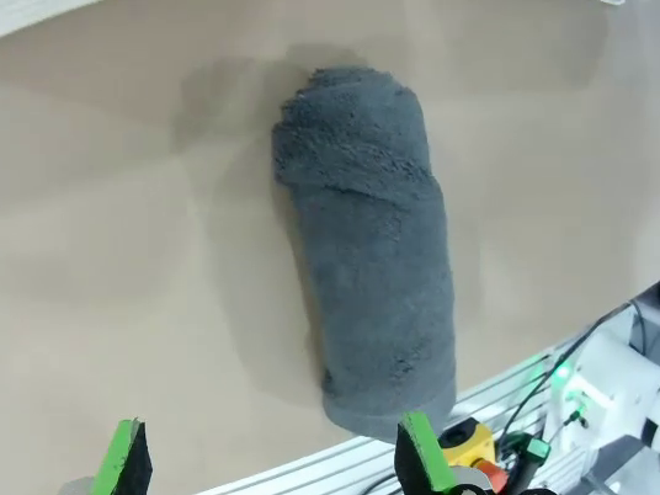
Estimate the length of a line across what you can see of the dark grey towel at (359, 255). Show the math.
Physical span: about 6.8 cm
Opposite edges: (310, 266), (446, 237)
Apparent span = sqrt((446 - 310)^2 + (266 - 237)^2) = 139 px
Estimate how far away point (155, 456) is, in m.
0.28
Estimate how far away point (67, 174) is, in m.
0.21
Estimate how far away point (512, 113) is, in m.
0.27
